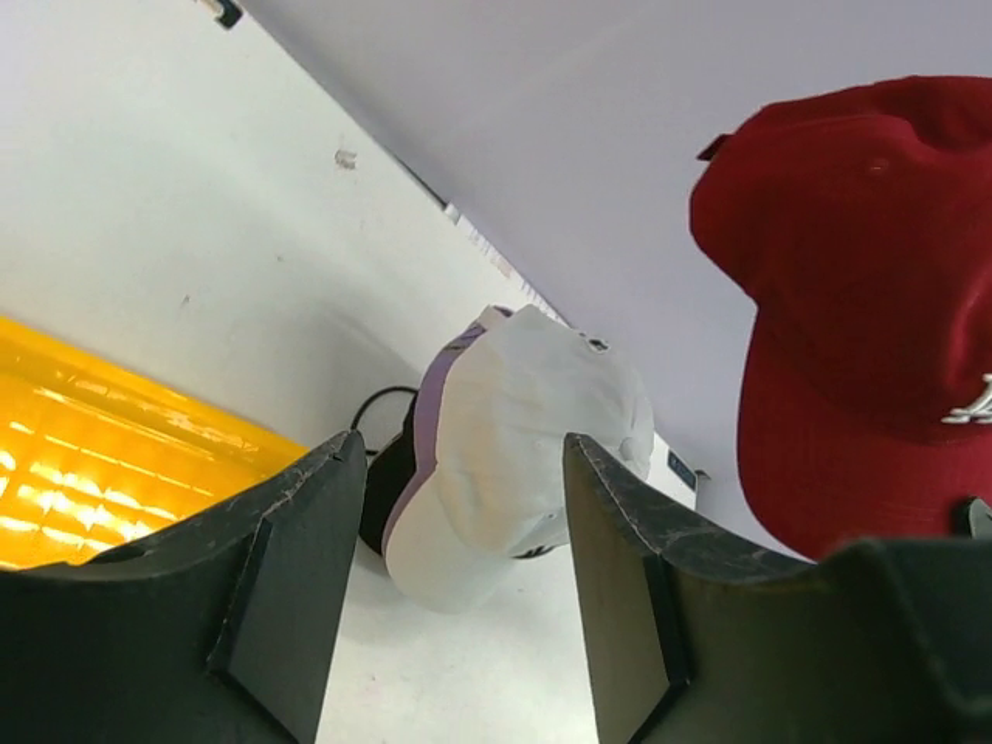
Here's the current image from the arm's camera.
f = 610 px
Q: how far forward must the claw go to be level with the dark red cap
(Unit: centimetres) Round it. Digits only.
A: 14
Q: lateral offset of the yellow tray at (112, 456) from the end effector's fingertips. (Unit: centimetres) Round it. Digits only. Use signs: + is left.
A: 26
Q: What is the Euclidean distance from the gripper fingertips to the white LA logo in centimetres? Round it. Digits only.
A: 24
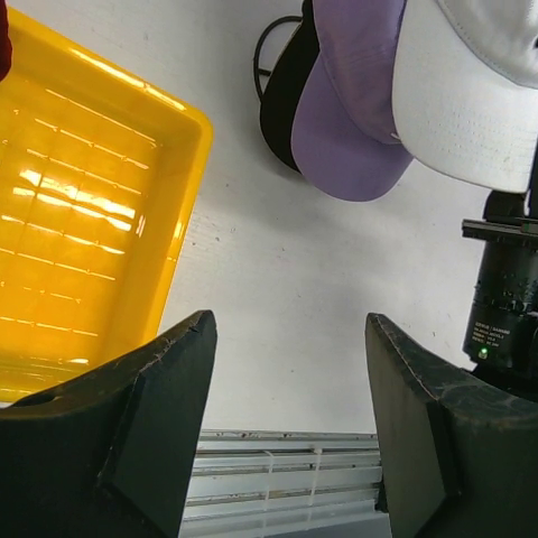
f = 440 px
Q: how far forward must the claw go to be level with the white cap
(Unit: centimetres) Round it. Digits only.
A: 22
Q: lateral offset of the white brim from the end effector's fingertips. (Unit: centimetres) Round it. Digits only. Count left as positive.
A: -12
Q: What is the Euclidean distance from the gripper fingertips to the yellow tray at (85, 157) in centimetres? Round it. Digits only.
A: 30
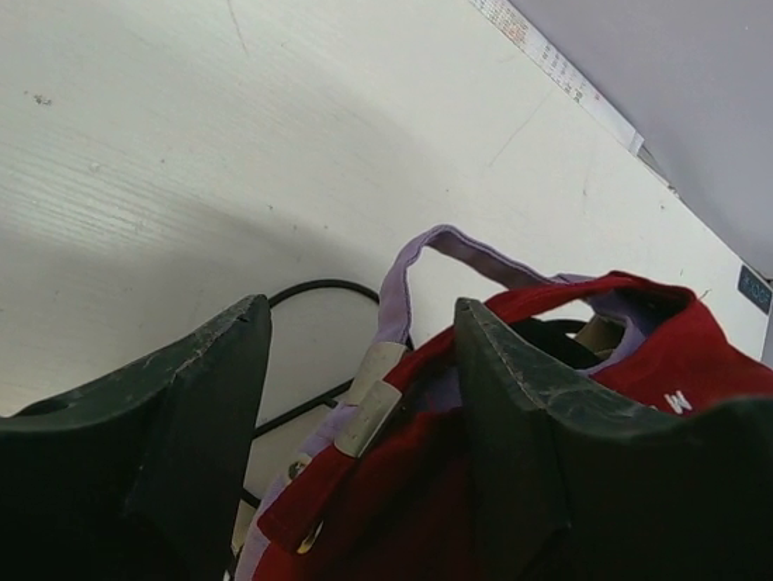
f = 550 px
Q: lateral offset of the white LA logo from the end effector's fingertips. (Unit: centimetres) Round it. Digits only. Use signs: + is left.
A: -8
